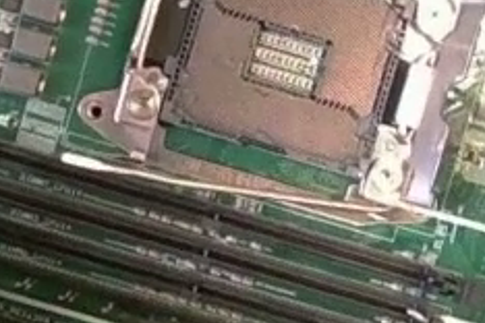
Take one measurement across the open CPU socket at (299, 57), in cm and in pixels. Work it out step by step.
Actual span ≈ 8.1 cm
Opposite edges: (139, 20), (428, 87)
Span in the image = √((428 - 139)² + (87 - 20)²) = 297 px
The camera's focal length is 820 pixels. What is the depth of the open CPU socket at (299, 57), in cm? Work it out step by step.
Depth = focal length · actual span / span in the image = 820 · 8.1 / 297 = 22.4 cm
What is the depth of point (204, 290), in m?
0.225
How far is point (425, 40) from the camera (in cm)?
22.6
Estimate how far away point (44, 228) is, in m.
0.228
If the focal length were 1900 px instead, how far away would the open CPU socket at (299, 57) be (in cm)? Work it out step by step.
Depth = focal length · actual span / span in the image = 1900 · 8.1 / 297 = 51.8 cm
